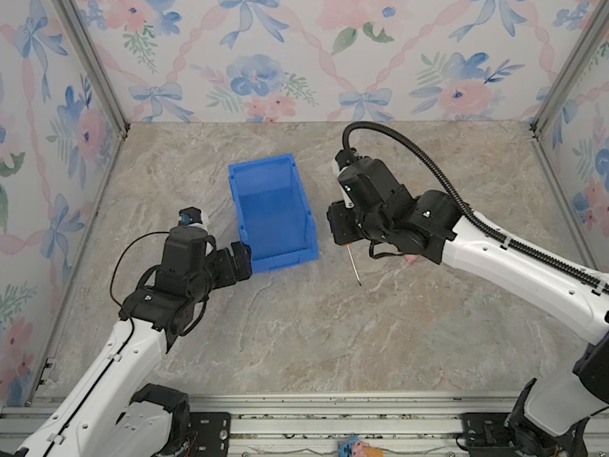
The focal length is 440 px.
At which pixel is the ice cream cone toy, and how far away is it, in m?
(358, 454), 0.710 m
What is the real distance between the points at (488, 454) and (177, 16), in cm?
105.9
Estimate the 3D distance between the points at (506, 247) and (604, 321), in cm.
11.2
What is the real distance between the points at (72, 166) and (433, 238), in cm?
86.3
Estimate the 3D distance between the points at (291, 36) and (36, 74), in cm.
55.0
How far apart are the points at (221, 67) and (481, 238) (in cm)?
81.7
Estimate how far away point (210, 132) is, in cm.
121.2
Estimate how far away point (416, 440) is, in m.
0.763
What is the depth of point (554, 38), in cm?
104.3
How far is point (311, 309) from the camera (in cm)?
90.7
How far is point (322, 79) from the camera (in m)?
1.143
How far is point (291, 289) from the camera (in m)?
0.932
